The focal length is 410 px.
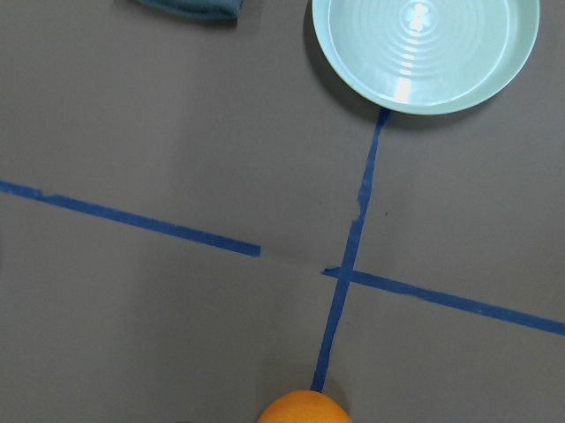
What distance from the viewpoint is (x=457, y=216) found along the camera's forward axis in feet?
1.091

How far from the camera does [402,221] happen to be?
33.4cm

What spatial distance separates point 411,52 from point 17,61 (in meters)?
0.341

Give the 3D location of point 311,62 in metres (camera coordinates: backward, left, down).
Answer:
(-0.348, -0.023, -0.126)

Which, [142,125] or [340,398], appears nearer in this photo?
[340,398]

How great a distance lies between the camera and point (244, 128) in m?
0.345

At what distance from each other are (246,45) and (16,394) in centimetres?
34.9

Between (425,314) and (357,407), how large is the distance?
9.2 centimetres

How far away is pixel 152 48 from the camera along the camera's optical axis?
13.90 inches

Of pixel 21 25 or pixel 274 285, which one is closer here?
pixel 274 285

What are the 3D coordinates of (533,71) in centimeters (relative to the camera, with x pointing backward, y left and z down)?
(-34.0, -20.9, -11.6)

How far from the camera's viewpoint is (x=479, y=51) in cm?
33.7

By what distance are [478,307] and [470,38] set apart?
0.222 m

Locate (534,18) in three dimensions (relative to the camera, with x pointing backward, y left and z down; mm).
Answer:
(-331, -204, -156)

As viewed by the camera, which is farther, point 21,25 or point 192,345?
point 21,25

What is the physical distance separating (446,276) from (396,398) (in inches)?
4.13

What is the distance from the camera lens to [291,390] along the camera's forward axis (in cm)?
32.6

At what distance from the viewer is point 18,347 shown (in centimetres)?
33.7

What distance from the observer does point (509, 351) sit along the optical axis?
0.323 m

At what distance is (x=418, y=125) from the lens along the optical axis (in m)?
0.340

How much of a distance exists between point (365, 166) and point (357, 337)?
13.9 centimetres
